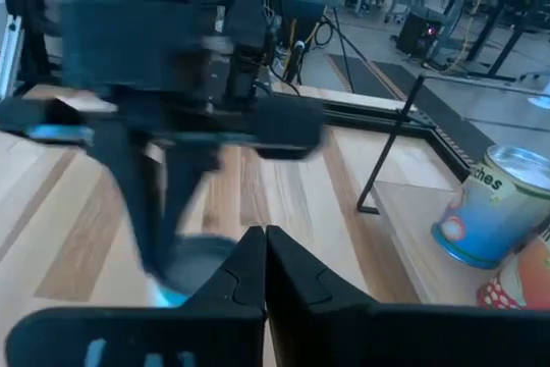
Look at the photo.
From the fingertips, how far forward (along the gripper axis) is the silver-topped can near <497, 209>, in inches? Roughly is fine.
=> Roughly 7 inches
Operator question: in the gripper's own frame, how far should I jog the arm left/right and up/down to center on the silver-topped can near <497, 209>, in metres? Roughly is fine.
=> Right by 0.23 metres, down by 0.07 metres
